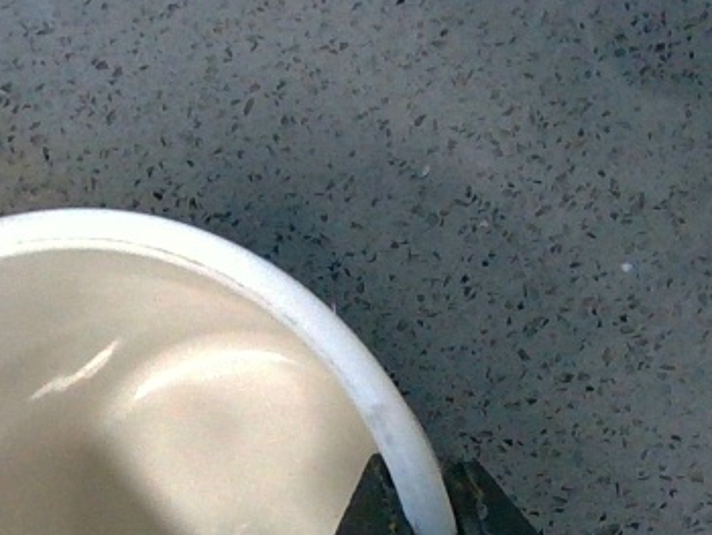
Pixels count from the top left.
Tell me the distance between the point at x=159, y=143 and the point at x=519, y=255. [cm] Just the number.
9.4
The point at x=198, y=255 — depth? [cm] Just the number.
9.1
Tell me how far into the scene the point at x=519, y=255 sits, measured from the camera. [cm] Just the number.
19.7
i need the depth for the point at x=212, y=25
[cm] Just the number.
21.4
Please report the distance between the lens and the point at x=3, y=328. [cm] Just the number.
11.3
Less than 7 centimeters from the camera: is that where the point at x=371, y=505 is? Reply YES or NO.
NO
